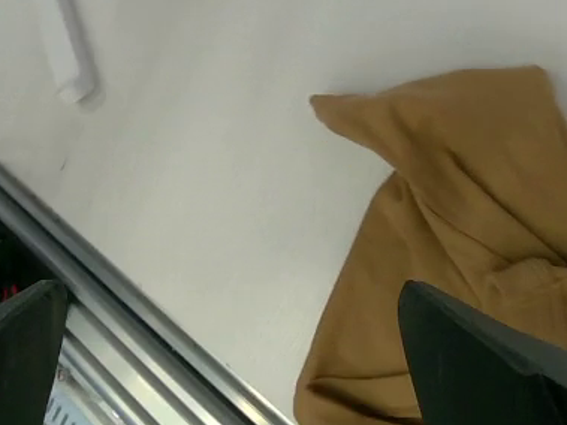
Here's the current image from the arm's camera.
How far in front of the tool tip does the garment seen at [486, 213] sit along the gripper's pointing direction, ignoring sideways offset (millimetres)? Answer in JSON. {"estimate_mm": 115}
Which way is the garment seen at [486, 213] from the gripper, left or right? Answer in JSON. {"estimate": "right"}
